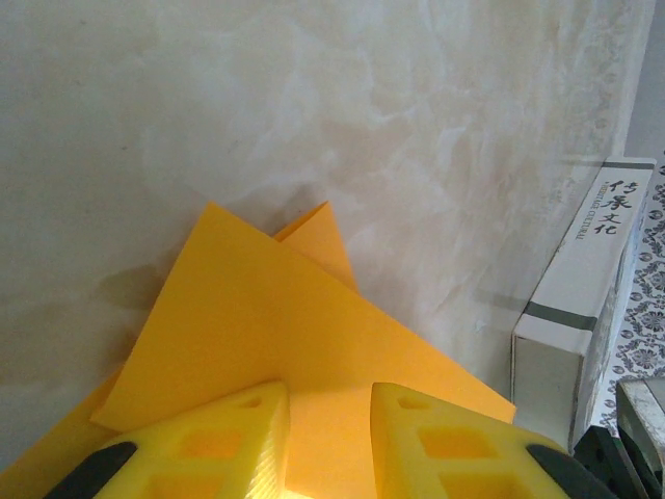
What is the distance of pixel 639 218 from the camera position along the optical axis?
0.360 meters

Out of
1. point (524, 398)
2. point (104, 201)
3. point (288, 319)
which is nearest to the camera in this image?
point (104, 201)

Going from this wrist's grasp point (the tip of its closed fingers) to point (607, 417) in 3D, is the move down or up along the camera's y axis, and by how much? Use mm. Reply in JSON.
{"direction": "down", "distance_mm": 223}

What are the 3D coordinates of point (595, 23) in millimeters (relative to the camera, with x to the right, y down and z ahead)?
(178, -152, 267)

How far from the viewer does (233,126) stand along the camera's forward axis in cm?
7.5

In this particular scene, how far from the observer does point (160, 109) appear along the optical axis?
0.064 meters

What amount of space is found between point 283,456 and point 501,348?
0.195 metres

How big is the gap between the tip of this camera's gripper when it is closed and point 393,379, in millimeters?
32

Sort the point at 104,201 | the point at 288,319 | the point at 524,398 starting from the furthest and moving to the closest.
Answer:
the point at 524,398 > the point at 288,319 > the point at 104,201

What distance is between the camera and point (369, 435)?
11.4 cm

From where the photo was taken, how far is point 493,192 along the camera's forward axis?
18.2cm

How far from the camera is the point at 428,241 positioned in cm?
14.3

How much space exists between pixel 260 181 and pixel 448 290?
0.356ft

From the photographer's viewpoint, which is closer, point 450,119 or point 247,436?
point 247,436

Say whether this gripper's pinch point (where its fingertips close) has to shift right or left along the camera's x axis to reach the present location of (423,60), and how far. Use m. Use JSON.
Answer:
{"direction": "right", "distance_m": 0.028}

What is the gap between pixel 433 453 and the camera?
7.2 cm

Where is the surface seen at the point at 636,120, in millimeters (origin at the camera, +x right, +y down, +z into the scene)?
(413, -177, 538)

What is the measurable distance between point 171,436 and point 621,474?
0.231 m

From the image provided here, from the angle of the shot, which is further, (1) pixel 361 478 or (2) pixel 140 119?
(1) pixel 361 478

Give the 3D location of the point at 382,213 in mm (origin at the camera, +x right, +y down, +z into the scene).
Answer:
(16, -11, 118)

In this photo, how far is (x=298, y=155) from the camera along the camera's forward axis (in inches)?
3.47

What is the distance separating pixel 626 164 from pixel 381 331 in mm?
398

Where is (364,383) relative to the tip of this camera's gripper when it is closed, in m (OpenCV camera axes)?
(0.010, 0.001, 0.016)

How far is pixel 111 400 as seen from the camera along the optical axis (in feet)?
0.214

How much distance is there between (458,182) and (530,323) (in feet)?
0.491

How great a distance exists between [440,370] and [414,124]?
0.082 metres

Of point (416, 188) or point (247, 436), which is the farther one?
point (416, 188)
